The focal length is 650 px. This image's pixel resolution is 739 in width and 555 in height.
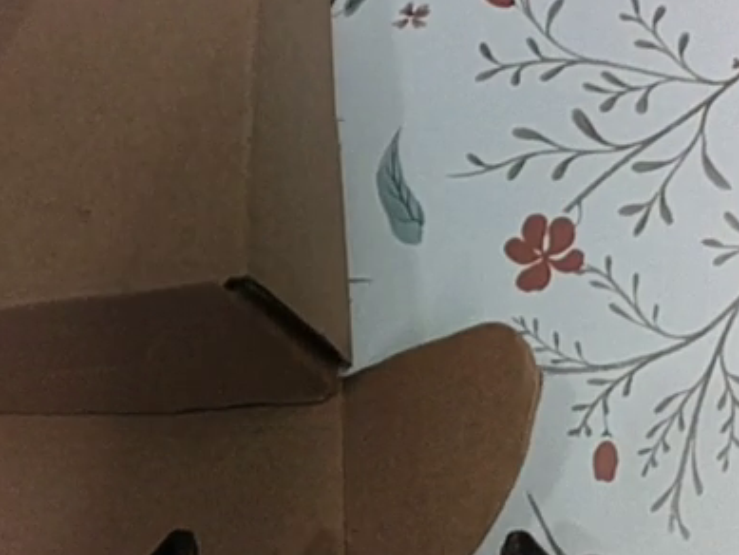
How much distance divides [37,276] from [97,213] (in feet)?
0.05

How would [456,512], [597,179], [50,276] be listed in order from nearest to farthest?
[50,276] < [456,512] < [597,179]

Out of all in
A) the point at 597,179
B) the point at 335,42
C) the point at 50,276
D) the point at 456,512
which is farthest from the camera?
the point at 335,42

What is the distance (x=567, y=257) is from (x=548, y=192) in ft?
0.06

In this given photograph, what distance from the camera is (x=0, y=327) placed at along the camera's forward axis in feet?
0.34

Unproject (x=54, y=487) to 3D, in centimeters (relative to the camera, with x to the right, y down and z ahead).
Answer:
(-7.9, 5.4, 14.5)

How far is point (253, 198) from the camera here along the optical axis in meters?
0.10

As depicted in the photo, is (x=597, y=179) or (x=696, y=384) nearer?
(x=696, y=384)

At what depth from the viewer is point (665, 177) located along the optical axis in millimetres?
144

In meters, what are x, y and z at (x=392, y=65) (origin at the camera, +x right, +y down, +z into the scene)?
(0.007, -0.058, 0.172)

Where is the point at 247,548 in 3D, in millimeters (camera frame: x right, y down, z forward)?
(-26, 59, 132)

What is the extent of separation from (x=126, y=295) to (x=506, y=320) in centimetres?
8.3

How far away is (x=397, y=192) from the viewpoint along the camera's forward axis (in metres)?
0.16

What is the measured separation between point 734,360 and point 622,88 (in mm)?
74

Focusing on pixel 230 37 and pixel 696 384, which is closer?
pixel 230 37

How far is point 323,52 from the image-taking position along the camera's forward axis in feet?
0.53

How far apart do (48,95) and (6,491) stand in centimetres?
10.5

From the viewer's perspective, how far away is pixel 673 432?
12.5 centimetres

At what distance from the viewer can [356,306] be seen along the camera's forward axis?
0.15 metres

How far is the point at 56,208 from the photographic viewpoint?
0.329ft

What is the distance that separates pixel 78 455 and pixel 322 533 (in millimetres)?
64

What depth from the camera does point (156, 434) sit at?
14.4cm

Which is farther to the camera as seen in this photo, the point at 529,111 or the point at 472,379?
the point at 529,111
